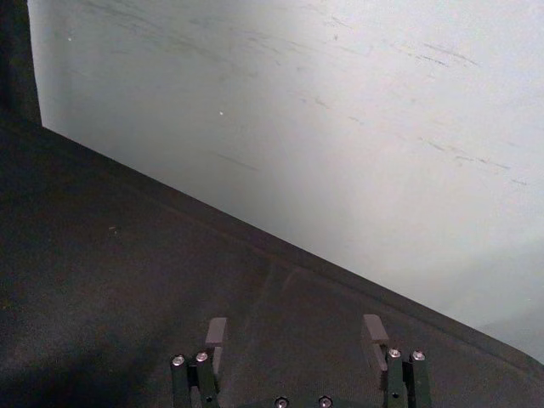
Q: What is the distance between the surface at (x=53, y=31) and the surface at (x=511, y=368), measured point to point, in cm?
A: ~103.4 cm
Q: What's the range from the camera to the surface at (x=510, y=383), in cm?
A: ~35.0 cm
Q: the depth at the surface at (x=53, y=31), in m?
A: ~0.757 m
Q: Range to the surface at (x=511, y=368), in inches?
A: ~14.5 in
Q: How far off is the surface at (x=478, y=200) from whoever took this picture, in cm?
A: ~60.6 cm
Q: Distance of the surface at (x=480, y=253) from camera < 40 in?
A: Yes
